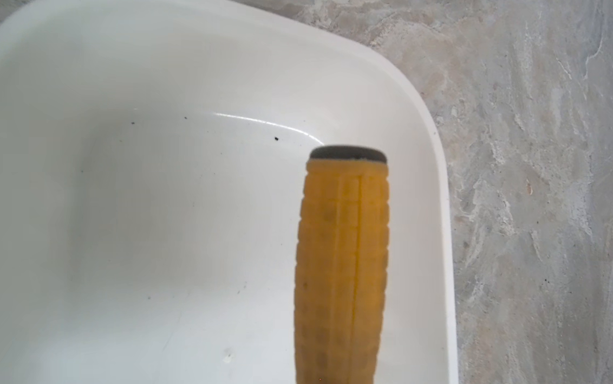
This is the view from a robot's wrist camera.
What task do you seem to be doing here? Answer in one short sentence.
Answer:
You seem to be picking up or placing a yellow-orange handled tool at a white container.
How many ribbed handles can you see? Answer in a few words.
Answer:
Just one handle
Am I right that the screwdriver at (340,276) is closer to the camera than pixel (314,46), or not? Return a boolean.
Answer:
true
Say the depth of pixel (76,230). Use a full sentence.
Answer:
Seen from the camera, pixel (76,230) lies at a depth of 15.3cm.
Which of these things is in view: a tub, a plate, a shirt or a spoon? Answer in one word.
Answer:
Tub
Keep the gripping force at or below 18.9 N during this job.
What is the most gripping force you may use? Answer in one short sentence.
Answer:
The most gripping force you may use is 18.9 N.
